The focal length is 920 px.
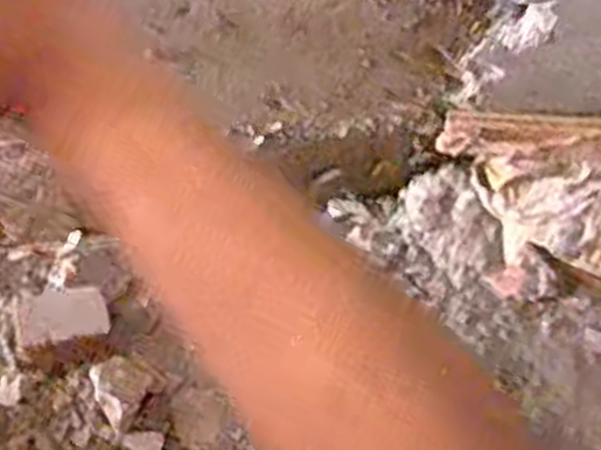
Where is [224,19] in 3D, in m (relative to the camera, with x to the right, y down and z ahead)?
(-0.040, -0.108, 0.487)

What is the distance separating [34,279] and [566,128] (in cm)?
40.0

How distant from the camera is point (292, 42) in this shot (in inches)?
20.22

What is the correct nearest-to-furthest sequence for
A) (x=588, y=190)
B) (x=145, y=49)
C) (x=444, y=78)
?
(x=145, y=49)
(x=444, y=78)
(x=588, y=190)

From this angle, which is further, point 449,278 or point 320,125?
point 449,278

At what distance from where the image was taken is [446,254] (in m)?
0.70

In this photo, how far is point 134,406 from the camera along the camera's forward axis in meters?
0.66

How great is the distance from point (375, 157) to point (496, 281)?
0.441 ft

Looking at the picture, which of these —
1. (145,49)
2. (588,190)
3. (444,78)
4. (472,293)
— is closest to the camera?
(145,49)

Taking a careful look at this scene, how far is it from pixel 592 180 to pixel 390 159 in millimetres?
141

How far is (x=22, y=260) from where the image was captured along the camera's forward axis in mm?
700

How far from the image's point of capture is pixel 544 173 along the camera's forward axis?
635mm

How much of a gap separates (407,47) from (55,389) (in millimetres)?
356

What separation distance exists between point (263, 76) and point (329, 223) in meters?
0.20

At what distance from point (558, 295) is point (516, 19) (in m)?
0.26

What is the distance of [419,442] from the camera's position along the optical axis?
0.68 meters

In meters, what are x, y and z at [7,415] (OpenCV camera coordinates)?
(-0.211, 0.137, 0.659)

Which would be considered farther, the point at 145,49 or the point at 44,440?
the point at 44,440

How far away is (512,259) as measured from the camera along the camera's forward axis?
2.231 ft

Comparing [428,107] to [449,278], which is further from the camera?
[449,278]

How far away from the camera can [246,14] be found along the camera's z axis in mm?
484

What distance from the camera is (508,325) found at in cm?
68.7

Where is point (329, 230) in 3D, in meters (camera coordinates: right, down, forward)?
(0.023, 0.004, 0.716)
